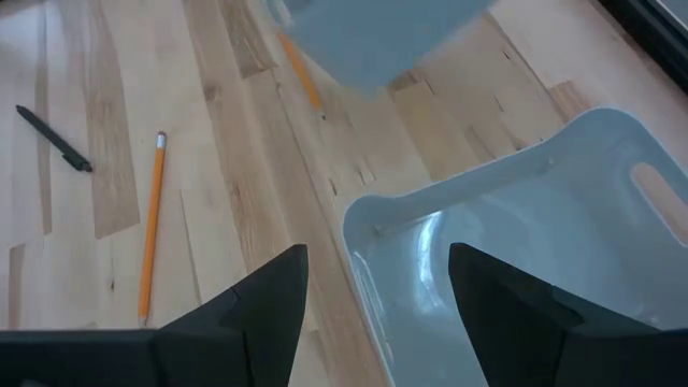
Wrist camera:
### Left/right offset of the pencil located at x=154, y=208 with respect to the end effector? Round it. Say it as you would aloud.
seven inches to the left

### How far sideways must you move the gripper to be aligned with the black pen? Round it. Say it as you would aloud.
eleven inches to the left

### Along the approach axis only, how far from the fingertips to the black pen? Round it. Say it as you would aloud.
ten inches

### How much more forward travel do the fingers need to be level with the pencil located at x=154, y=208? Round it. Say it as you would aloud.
eight inches

